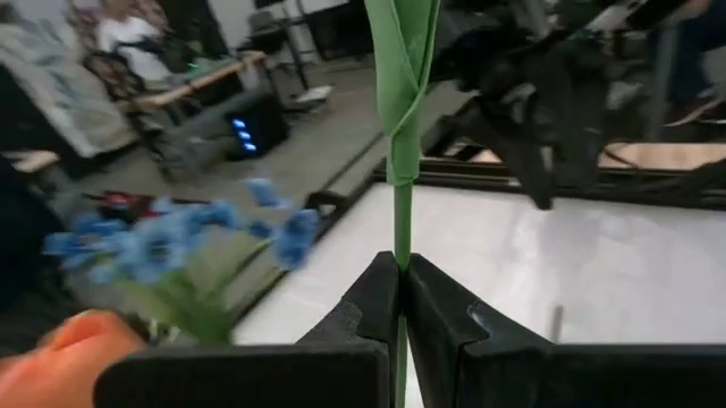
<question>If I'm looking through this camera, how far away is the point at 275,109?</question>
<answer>Roughly 137.5 in</answer>
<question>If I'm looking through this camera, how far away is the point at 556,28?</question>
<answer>Roughly 8.7 in</answer>
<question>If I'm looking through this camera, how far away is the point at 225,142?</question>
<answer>Roughly 140.3 in</answer>
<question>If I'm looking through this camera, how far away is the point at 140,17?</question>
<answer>Roughly 127.2 in</answer>
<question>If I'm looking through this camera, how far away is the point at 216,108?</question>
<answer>Roughly 132.7 in</answer>
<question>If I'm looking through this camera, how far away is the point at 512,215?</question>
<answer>Roughly 22.7 in</answer>
